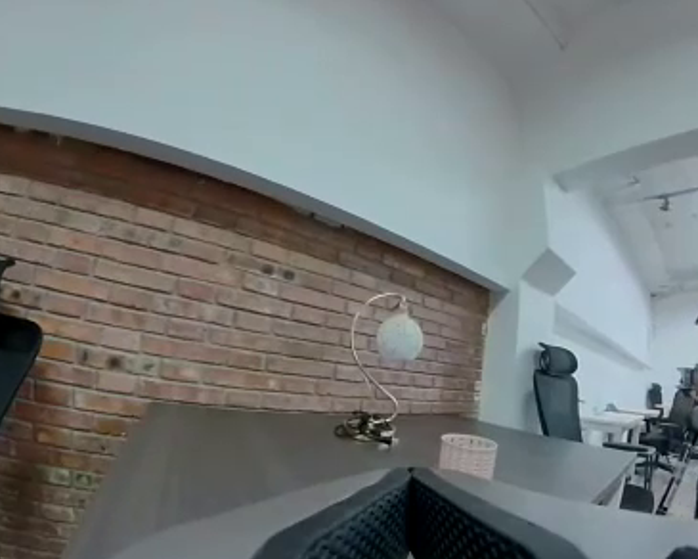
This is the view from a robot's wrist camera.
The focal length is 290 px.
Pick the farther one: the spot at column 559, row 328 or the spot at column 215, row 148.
The spot at column 559, row 328.
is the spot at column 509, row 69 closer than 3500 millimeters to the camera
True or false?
True.
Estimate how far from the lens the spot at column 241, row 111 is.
Approx. 856 millimeters.
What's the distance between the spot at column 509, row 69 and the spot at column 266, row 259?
Approx. 2279 millimeters.
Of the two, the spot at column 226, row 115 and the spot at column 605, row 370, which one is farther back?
The spot at column 605, row 370.
